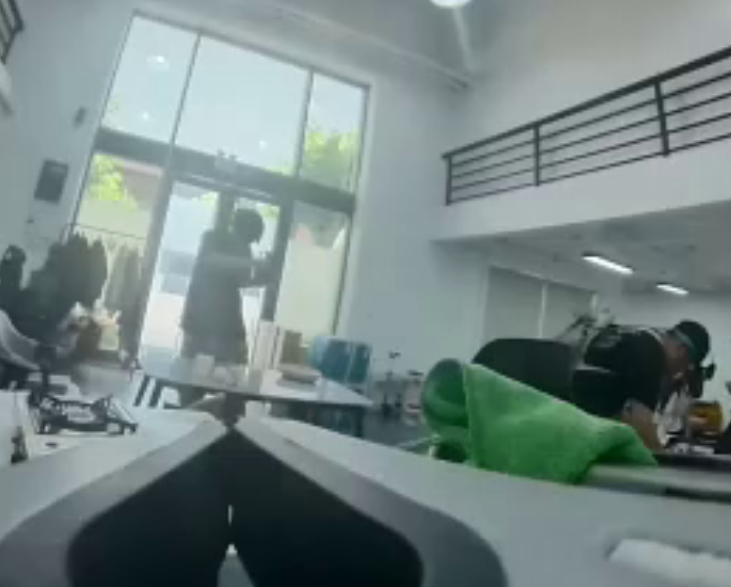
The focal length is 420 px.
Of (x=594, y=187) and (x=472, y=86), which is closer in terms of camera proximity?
(x=594, y=187)

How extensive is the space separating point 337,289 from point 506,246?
2.790 meters

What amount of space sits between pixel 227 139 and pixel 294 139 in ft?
3.044

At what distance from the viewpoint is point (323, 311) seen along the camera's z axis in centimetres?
553.6

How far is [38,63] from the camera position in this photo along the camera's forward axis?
3260 millimetres

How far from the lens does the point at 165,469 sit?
0.263 ft

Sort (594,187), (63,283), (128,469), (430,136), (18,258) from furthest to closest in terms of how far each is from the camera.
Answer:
(430,136) > (594,187) > (63,283) > (18,258) > (128,469)

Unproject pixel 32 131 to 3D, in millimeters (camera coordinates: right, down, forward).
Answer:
(-3426, -1628, 3319)

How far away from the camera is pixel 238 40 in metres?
4.676

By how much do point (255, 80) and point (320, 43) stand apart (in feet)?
3.553

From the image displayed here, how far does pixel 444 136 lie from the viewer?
6.230 meters

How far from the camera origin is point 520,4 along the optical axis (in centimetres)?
506.6

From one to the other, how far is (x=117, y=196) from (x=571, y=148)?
510.2 cm

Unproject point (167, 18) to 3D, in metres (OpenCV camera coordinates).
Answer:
(-2.282, -3.383, 4.127)

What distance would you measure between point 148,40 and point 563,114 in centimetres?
501.4

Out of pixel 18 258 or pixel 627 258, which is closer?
pixel 18 258

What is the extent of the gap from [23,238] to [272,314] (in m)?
2.981

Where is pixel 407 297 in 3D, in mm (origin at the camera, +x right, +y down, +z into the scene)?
(561, 60, 5872)

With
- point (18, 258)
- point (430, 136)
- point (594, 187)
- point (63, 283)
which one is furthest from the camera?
point (430, 136)

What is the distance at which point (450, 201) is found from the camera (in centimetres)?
610.3

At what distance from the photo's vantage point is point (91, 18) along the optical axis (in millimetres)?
3548

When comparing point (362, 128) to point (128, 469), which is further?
point (362, 128)

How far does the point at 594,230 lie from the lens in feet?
15.714
